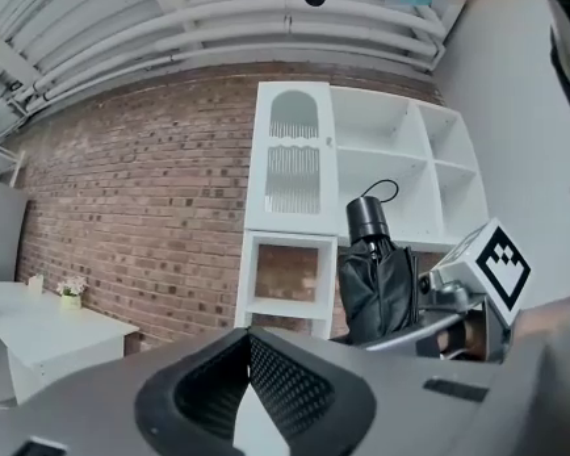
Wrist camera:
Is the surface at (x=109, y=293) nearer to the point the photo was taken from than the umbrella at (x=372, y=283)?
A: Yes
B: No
B
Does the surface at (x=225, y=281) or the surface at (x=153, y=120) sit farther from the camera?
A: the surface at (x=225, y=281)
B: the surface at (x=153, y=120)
B
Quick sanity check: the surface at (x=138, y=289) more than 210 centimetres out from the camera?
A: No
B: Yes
A
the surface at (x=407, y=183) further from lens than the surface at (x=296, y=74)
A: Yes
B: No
B
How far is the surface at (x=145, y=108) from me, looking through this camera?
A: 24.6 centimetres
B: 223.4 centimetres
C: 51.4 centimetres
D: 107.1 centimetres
D
